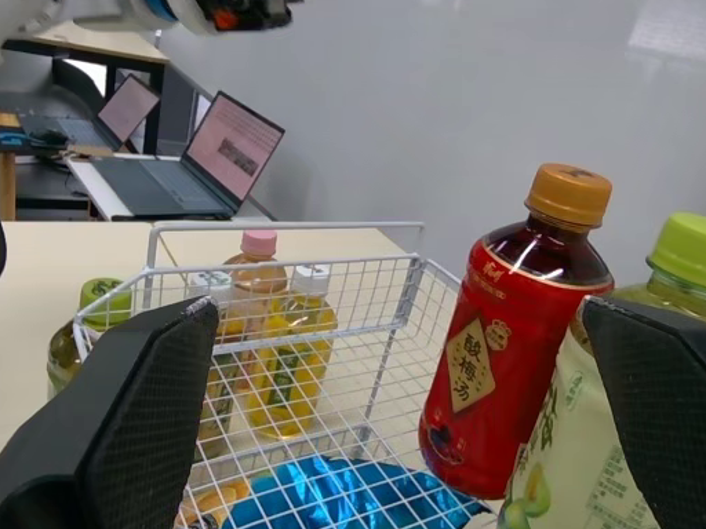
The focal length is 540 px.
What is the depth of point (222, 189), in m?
1.10
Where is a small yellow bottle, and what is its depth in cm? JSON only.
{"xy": [281, 401], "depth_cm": 43.4}
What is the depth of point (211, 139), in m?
1.18
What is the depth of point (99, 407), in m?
0.06
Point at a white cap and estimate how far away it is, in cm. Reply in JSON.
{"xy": [309, 277], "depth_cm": 41.0}
